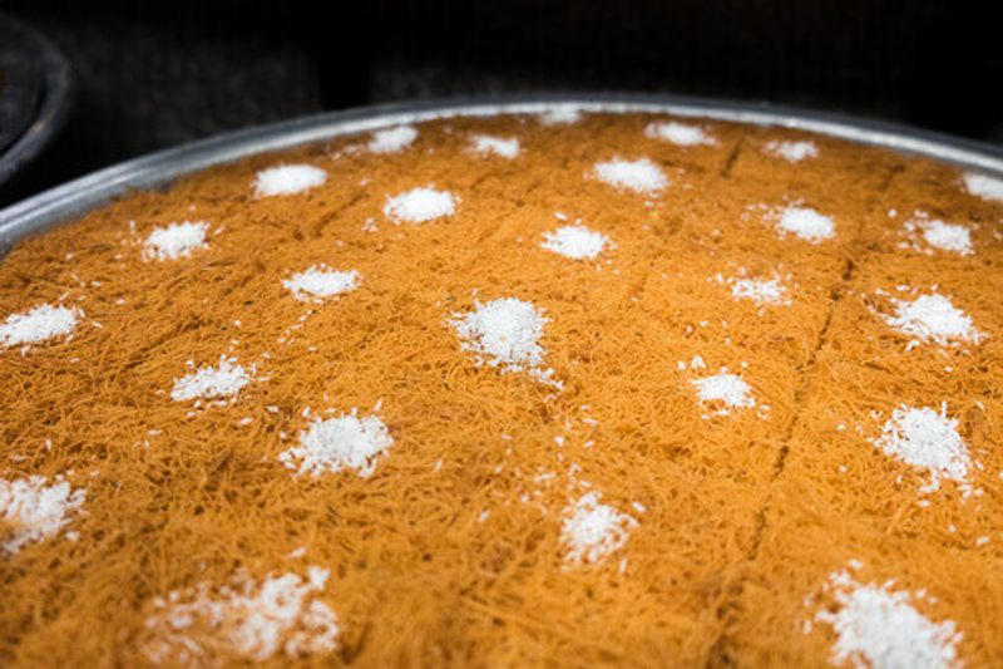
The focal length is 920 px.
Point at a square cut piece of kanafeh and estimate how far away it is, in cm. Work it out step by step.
Location: (811, 161)
Opposite edges: (739, 152), (895, 170)
Size in pixels = sqrt((895 - 739)**2 + (170 - 152)**2) = 157 px
Real size ~ 6.5 cm
Distance = focal length * real size / size in pixels = 920 * 6.5 / 157 = 38.1 cm
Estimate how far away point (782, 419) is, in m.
0.257
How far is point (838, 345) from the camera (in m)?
0.282
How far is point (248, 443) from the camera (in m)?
0.247
